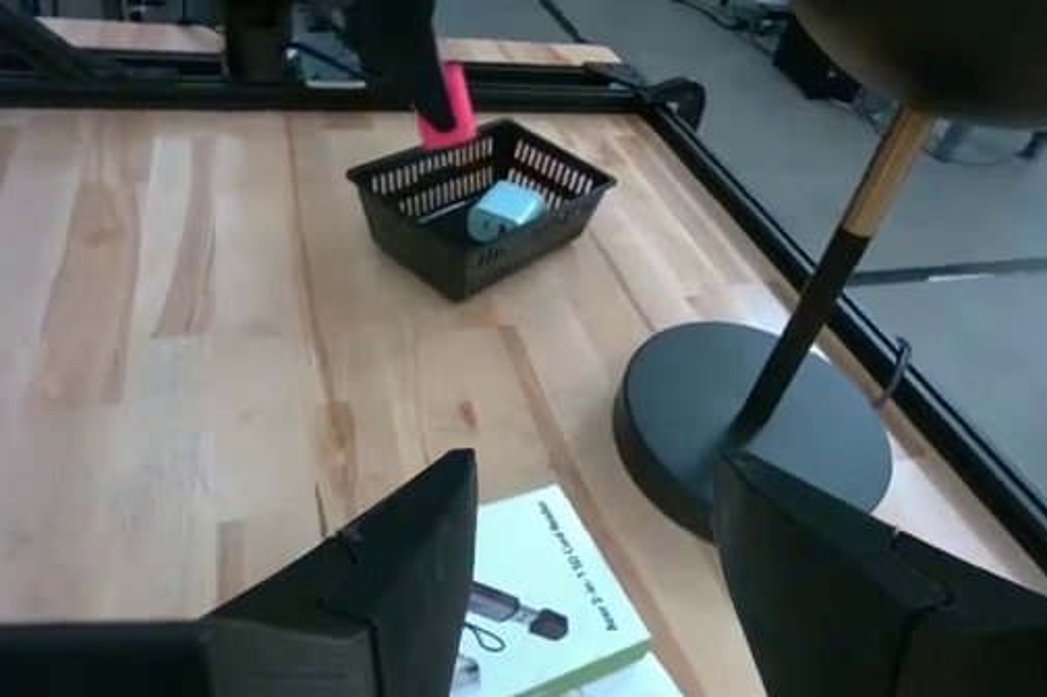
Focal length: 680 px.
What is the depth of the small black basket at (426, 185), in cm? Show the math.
Physical size ~ 16.1 cm
Edge pixels: (379, 246), (581, 160)
Apparent size = sqrt((581 - 379)**2 + (246 - 160)**2) = 220 px
Distance from the camera = focal length * physical size / apparent size = 680 * 16.1 / 220 = 49.8 cm
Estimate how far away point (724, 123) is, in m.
2.96
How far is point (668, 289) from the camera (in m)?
0.49
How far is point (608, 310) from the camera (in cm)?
45.8
